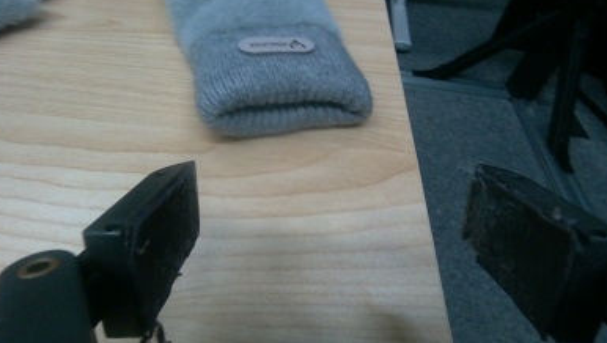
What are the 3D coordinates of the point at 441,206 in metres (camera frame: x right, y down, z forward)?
(0.402, 0.103, 1.006)

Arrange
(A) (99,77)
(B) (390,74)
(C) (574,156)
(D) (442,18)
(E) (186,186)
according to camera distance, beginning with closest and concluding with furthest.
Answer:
(E) (186,186) < (A) (99,77) < (B) (390,74) < (C) (574,156) < (D) (442,18)

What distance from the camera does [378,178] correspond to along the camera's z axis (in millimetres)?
159

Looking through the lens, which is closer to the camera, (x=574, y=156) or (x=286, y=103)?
(x=286, y=103)

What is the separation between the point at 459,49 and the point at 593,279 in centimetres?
177.2

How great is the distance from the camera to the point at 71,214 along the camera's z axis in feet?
0.44

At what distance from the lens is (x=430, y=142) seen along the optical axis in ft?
3.84

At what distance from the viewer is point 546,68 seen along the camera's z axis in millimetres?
1280

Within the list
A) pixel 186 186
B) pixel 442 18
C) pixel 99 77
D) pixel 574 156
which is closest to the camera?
pixel 186 186

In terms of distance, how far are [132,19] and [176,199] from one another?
0.673 ft

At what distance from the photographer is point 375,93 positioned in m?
0.20

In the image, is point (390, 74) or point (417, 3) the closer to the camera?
point (390, 74)

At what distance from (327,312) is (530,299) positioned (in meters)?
0.07

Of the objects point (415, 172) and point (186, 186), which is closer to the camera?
point (186, 186)

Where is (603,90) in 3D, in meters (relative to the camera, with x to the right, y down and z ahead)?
(1.164, -0.315, 1.338)

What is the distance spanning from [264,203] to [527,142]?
1.35 meters

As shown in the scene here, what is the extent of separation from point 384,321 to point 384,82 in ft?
0.46

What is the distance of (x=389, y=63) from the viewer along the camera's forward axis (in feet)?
0.73

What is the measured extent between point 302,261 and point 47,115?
0.15 metres

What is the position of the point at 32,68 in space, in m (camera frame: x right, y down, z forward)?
(-0.153, -0.058, 0.188)

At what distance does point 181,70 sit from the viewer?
19.8 cm

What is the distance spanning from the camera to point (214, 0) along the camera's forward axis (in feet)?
0.63

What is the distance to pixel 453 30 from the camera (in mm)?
1710
